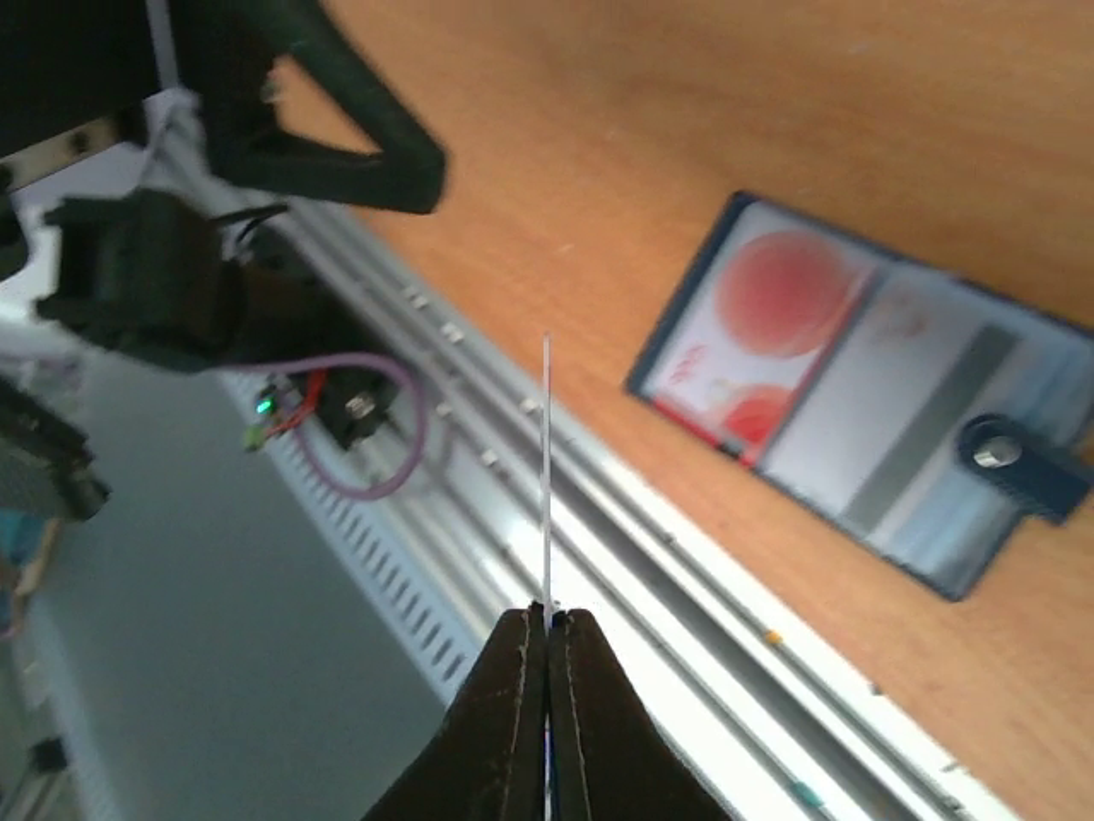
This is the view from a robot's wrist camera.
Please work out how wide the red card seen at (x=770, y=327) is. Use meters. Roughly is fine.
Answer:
0.06 meters
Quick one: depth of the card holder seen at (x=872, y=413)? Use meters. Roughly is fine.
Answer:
0.25 meters
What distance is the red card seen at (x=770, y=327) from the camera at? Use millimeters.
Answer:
275 millimeters
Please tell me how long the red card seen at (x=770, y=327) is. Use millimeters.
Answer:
94 millimeters
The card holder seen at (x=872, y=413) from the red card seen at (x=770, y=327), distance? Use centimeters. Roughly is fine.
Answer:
5 centimeters
